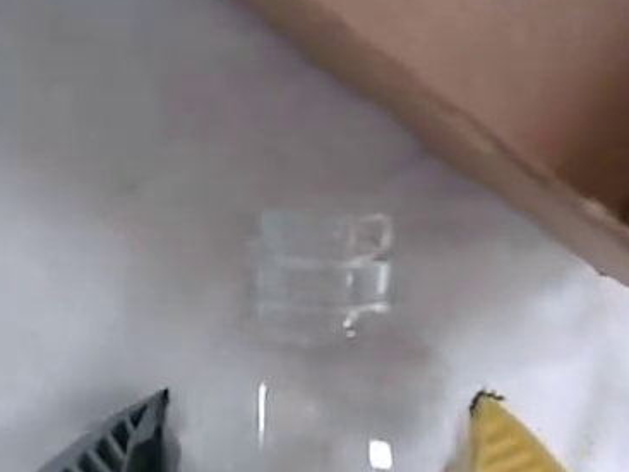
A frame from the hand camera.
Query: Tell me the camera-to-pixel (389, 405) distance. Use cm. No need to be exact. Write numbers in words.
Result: eleven centimetres
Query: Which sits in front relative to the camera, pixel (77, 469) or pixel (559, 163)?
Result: pixel (77, 469)
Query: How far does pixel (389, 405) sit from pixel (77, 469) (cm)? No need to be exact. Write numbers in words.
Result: five centimetres
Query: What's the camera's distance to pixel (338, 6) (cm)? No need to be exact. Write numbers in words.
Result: twelve centimetres
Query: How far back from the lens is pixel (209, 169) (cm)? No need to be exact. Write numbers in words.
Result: twelve centimetres
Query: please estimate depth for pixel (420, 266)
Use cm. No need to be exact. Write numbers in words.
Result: thirteen centimetres
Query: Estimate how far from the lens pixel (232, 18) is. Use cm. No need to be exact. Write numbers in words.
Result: twelve centimetres
